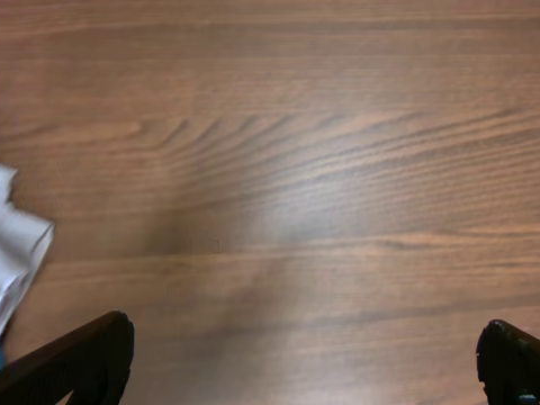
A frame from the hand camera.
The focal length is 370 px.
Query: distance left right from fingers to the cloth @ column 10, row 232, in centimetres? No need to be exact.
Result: left by 24 centimetres
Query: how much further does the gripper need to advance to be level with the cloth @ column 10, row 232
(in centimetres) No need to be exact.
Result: 18 centimetres
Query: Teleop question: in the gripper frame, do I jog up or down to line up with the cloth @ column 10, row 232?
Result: down
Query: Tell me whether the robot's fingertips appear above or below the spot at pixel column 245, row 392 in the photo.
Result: above
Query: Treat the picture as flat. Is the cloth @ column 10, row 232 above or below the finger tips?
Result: above
